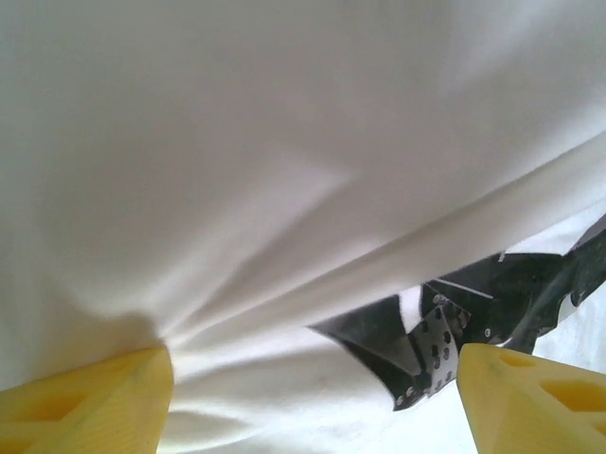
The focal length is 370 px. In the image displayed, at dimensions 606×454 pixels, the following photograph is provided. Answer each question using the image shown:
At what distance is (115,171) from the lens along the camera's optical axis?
74 millimetres

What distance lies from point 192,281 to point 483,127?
0.308ft

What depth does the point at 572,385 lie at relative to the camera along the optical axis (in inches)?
2.76

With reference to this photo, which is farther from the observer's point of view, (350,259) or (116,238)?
(350,259)

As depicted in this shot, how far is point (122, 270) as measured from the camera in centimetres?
8.2

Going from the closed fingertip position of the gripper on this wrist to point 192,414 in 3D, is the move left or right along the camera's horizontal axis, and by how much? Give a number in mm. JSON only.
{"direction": "left", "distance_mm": 35}

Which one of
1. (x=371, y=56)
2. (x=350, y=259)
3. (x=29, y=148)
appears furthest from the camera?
(x=350, y=259)

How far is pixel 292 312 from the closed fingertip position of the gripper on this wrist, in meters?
0.017

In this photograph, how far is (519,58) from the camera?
0.105 meters

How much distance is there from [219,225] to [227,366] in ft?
0.143

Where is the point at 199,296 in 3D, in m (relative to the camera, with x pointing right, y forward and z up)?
(-0.027, 0.093, -0.017)

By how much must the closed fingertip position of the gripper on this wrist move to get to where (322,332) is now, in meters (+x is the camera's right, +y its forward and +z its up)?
(0.003, 0.020, 0.002)

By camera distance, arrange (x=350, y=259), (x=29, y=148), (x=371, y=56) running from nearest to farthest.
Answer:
(x=29, y=148) < (x=371, y=56) < (x=350, y=259)

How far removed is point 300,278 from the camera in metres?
0.104

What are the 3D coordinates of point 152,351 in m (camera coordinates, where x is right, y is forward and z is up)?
(-0.037, 0.088, -0.030)

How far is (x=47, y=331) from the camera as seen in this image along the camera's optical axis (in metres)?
0.081

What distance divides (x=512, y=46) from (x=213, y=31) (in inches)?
3.28

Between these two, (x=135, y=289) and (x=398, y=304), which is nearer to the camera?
(x=135, y=289)

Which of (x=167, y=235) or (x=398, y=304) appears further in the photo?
(x=398, y=304)

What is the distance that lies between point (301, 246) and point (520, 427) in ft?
0.200

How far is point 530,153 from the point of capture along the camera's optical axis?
4.86 inches

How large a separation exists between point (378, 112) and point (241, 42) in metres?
0.038

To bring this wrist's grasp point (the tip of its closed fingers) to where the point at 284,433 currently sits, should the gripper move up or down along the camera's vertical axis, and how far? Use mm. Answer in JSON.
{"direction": "down", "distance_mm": 35}

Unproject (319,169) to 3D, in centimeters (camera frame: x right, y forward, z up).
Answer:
(0.3, 9.3, 1.5)

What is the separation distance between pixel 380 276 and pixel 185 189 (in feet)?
0.211

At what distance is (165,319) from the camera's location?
92 mm

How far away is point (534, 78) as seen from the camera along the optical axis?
110 mm
